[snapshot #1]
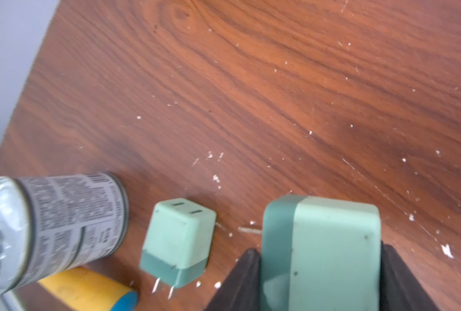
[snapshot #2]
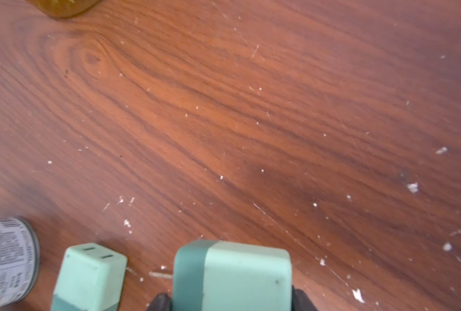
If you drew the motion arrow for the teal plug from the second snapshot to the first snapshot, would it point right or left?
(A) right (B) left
A
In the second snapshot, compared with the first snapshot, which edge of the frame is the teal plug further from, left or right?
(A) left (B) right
B
